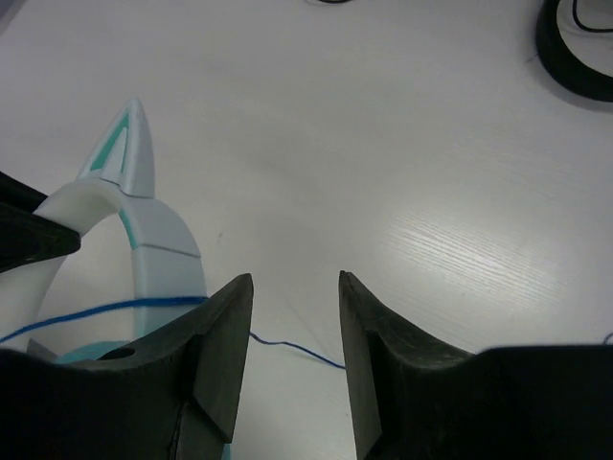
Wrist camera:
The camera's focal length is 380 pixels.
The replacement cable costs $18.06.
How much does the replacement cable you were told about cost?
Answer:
The replacement cable costs $18.06.
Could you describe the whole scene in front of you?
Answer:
I'm looking at a smooth, pale grey surface with my two black gripper fingers at the bottom of the view. On the left is a white and teal curved object with a pointed tip, and a thin blue cord runs along the lower part of the scene. Part of a black curved object is visible in the top right corner.
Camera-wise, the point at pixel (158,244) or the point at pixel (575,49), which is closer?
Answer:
the point at pixel (158,244)
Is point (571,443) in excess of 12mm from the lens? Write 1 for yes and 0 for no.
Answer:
1
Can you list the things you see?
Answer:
Gripper fingers, white and teal curved object, blue cord, black curved object, pale surface.
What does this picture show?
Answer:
It shows my black gripper fingers above a pale surface, with a white and teal curved object that has a pointed, ear-like tip on the left.
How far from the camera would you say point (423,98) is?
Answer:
approx. 407mm
